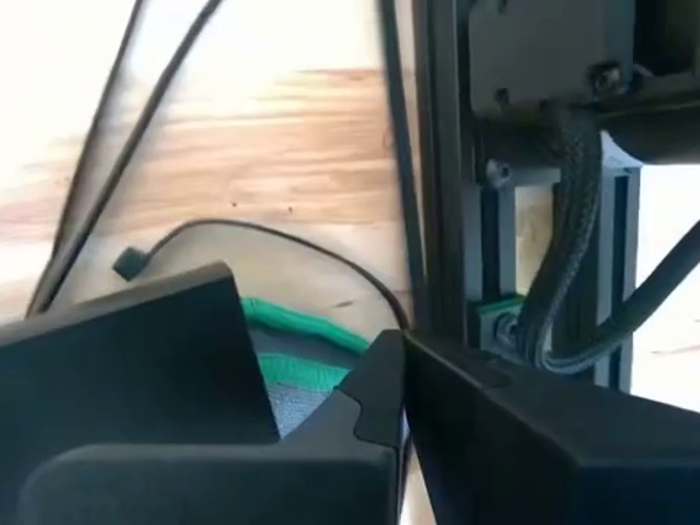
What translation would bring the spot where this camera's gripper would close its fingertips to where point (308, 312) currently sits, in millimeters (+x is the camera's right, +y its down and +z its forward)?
(-24, -4, 32)

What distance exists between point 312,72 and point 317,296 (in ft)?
0.210

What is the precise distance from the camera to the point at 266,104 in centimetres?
12.7

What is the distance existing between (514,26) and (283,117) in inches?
2.49

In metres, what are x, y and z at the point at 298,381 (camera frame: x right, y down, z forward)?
(-0.014, 0.032, 0.127)

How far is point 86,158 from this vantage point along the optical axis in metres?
0.112

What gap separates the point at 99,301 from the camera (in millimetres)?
112

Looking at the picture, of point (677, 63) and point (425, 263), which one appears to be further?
point (425, 263)

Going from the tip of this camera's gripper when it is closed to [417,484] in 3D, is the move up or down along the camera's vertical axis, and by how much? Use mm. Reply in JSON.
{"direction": "down", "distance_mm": 58}

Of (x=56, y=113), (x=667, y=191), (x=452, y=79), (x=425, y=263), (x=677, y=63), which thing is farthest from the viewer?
(x=667, y=191)

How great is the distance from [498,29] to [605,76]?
0.027 meters

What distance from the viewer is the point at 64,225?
0.369 feet

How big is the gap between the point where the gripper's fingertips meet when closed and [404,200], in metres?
0.055

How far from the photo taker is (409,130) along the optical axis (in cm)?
14.4

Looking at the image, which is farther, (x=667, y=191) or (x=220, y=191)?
(x=667, y=191)

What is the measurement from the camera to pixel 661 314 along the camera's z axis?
20.7cm

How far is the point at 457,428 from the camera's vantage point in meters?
0.065

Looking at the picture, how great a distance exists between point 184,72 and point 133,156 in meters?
0.025

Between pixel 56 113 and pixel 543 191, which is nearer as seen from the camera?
pixel 56 113

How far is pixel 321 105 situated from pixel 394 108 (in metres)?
0.023

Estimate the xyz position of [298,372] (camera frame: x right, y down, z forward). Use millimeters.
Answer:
(-14, 30, 127)

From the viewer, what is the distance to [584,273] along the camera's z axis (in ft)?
0.521

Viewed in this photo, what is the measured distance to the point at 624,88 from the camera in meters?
0.080

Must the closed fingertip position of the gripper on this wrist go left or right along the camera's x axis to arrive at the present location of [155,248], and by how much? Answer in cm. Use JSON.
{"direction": "left", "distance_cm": 6.1}

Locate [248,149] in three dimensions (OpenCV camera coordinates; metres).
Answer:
(-0.027, -0.030, 0.127)

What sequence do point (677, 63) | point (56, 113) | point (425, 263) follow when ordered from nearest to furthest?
1. point (677, 63)
2. point (56, 113)
3. point (425, 263)

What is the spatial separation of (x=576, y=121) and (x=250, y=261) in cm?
8.8
